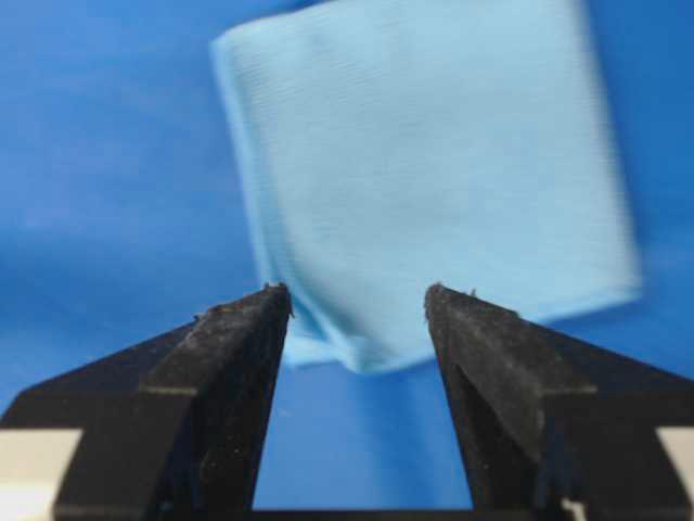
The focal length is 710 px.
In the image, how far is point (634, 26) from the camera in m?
0.277

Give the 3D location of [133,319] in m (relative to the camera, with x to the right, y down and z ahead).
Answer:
(-0.084, 0.020, 0.283)

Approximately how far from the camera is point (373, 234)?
0.888ft

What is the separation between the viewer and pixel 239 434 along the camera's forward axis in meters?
0.122

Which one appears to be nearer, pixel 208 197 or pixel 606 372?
pixel 606 372

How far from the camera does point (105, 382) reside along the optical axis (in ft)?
0.288

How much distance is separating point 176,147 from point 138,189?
0.023 meters

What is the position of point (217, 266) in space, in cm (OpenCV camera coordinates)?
(-5.0, -0.2, 28.0)

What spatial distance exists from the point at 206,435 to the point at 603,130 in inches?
9.18

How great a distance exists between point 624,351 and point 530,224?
6.2cm

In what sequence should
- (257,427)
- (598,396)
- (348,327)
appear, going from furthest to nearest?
(348,327), (257,427), (598,396)

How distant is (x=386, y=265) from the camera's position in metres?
0.270

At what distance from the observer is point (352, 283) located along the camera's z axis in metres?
0.271

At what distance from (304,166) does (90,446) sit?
20.4cm

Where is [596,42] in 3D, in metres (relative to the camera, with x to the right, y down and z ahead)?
(0.099, -0.089, 0.275)

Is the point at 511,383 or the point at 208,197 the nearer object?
the point at 511,383

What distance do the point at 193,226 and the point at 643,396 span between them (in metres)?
0.218

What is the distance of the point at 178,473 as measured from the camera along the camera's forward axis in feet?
0.255

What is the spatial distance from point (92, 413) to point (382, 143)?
0.678 ft

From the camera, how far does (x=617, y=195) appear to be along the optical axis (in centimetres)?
27.2

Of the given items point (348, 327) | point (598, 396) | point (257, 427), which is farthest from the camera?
point (348, 327)

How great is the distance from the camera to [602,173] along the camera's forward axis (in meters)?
0.272
